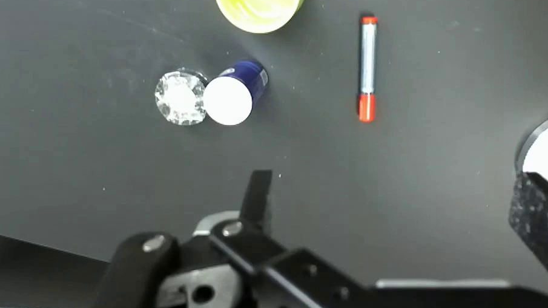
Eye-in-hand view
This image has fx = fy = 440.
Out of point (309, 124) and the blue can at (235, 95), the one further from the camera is point (309, 124).
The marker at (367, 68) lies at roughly 53 cm from the camera.
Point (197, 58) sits 57 cm from the camera.
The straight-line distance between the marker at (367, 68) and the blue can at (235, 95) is 17 cm.
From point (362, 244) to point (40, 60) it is 51 cm.
